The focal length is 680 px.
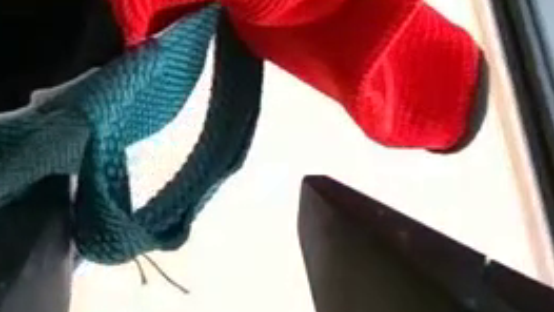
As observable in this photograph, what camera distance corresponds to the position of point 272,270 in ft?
0.973

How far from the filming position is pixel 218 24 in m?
0.114

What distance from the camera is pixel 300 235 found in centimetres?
11.1

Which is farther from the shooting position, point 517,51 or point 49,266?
point 517,51

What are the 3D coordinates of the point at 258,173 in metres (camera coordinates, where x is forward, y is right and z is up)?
(0.308, -0.010, -0.008)

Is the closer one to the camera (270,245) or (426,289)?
(426,289)

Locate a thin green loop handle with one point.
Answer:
(152, 133)

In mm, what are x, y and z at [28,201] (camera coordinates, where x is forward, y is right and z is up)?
(90, -34, -6)

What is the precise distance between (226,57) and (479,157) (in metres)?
0.315

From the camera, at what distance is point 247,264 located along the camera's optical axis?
11.40 inches

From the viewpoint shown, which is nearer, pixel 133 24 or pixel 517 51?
pixel 133 24

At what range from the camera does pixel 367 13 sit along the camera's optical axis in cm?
11.8

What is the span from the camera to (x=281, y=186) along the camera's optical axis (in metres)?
0.315

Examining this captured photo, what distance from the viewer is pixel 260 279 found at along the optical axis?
0.291m

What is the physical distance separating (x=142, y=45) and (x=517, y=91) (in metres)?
0.396

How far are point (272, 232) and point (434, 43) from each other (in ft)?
0.560

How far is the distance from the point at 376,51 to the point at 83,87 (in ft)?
0.169

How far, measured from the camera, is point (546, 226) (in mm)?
422
